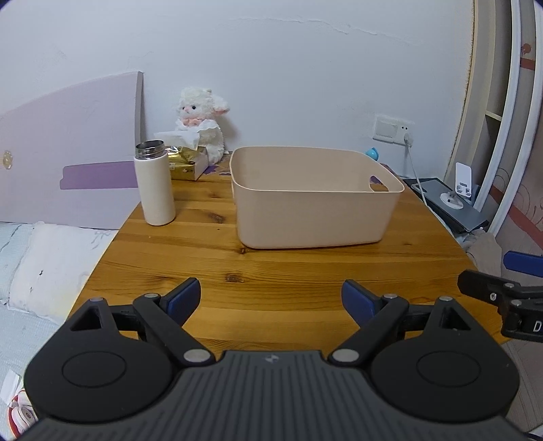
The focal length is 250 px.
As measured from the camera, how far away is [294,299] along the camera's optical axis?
341 millimetres

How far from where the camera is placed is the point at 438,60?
2.052 ft

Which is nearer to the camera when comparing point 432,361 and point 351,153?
point 432,361

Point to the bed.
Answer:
(40, 264)

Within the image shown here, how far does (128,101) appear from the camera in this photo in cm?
62.8

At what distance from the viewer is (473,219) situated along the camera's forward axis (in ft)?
2.163

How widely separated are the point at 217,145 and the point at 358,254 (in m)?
0.505

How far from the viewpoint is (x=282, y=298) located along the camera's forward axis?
1.119ft

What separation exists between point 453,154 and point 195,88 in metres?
0.987

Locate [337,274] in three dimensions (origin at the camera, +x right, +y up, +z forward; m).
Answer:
(0.100, -0.083, 0.385)

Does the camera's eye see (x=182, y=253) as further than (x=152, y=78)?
No

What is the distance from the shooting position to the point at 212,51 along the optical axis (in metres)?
0.621

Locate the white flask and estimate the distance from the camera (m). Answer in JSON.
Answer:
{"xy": [154, 185], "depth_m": 0.405}

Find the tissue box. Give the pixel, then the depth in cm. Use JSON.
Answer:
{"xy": [188, 164], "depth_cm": 59.4}

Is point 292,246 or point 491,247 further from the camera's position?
point 491,247

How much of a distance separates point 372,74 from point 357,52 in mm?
89

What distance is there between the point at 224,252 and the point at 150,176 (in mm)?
183

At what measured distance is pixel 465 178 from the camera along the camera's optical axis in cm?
65.4

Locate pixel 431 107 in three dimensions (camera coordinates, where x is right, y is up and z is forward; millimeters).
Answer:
(582, 422, 732)

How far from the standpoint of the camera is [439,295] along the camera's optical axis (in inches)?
13.72

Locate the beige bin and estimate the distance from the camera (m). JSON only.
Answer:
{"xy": [315, 199], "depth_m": 0.355}
